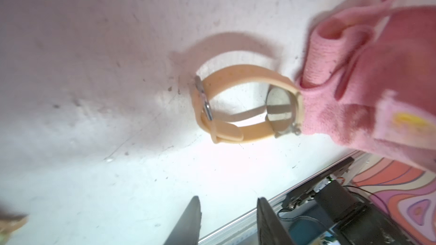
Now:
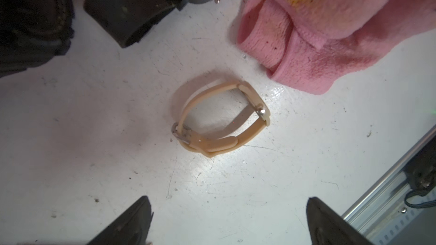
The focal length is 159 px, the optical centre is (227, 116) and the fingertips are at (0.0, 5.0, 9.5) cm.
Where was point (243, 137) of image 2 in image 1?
[249, 136]
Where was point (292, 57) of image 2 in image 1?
[326, 90]
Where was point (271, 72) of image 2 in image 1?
[302, 85]
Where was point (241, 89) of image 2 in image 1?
[298, 100]
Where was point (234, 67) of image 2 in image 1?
[284, 59]
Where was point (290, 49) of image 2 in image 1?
[330, 83]
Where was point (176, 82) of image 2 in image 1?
[232, 22]
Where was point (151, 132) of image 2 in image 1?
[153, 60]
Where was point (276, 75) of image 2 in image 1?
[307, 92]
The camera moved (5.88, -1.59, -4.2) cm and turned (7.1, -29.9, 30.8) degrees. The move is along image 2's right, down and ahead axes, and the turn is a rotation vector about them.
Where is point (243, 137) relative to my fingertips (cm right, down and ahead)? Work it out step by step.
In image 1: (249, 136)
Lens distortion: small
Corrected for the turn = (249, 136) rotated by (-7.1, 29.9, -30.8) degrees = (364, 119)
Parallax in x = 364 − 243 = 121 px
Pixels from centre = 364 − 227 = 137 px
Depth = (focal length × move right − pixels from centre × move ahead) / parallax = (159 × 5.88 − 137 × (-4.2)) / 121 = (934.92 − (-575.4)) / 121 = 1510.32 / 121 = 12.5 cm
Right of the camera = (x − centre x) × depth / focal length = (243 − 227) × 12.5 / 159 = 1.3 cm
Down from the camera = (y − centre y) × depth / focal length = (137 − 116) × 12.5 / 159 = 1.7 cm
From the fingertips = (right, down, depth) − fingertips = (1.3, 1.7, 12.5) − (0.0, 5.0, 9.5) = (1.3, -3.3, 3.0) cm
Between the fingers? no
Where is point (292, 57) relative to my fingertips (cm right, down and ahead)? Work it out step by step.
In image 1: (326, 90)
Lens distortion: small
Corrected for the turn = (326, 90) rotated by (-7.1, 29.9, -30.8) degrees = (451, -6)
Parallax in x = 451 − 292 = 159 px
Pixels from centre = 451 − 227 = 224 px
Depth = (focal length × move right − pixels from centre × move ahead) / parallax = (159 × 5.88 − 224 × (-4.2)) / 159 = (934.92 − (-940.8)) / 159 = 1875.72 / 159 = 11.8 cm
Right of the camera ≈ 4.8 cm
Down from the camera ≈ -4.1 cm
From the fingertips = (right, down, depth) − fingertips = (4.8, -4.1, 11.8) − (0.0, 5.0, 9.5) = (4.8, -9.1, 2.3) cm
Between the fingers? no
